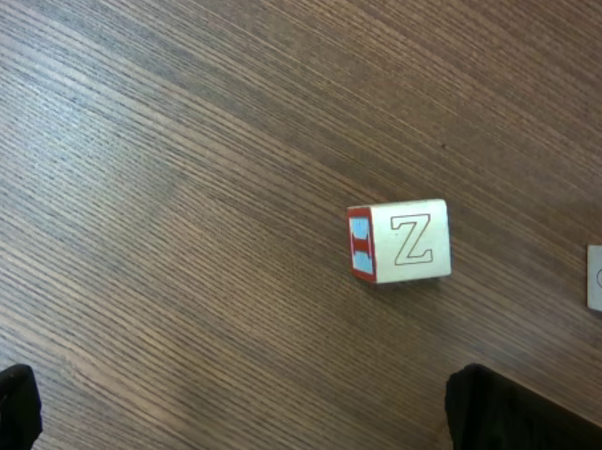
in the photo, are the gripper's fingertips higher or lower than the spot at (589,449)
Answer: Higher.
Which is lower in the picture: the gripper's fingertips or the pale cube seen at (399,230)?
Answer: The gripper's fingertips.
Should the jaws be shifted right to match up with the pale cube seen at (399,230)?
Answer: Yep.
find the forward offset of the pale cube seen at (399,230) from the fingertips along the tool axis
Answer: ~0.077 meters.
